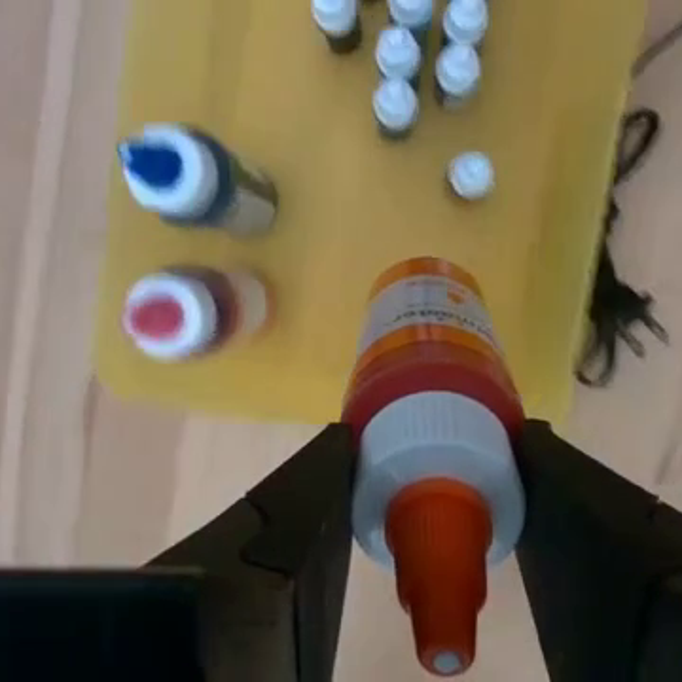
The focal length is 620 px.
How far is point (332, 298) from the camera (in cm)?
30.2
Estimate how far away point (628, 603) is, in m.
0.063
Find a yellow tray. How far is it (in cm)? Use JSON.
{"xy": [233, 69], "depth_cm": 29.3}
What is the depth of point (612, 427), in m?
0.303
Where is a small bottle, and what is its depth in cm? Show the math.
Location: (192, 182)
Opposite edges: (173, 222), (219, 143)
Size in pixels = √((219 − 173)² + (222 − 143)²) = 91 px
Actual size ≈ 3.1 cm
Distance = focal length × actual size ÷ size in pixels = 620 × 3.1 ÷ 91 = 21.1 cm
